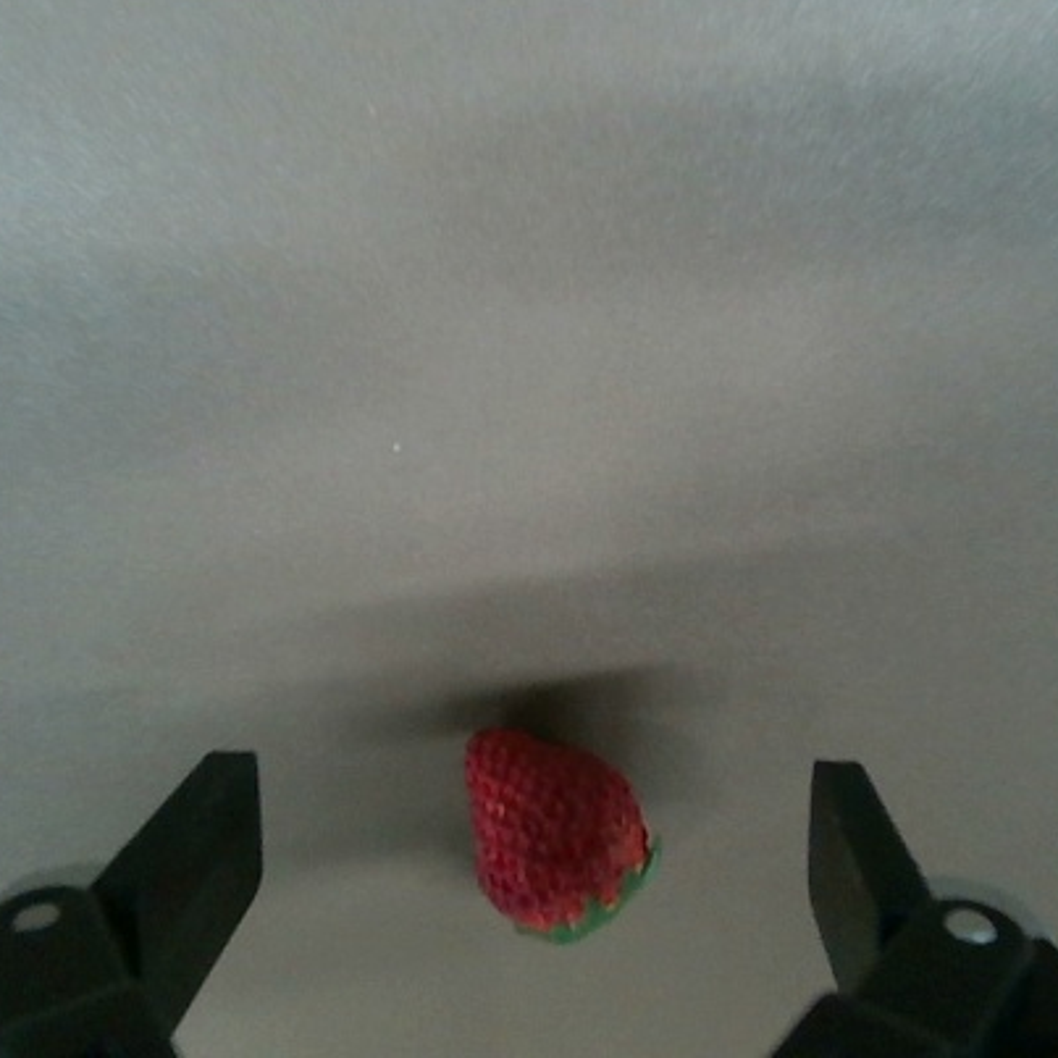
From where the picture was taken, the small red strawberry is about 17 cm away.
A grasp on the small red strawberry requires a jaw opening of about 3 cm.
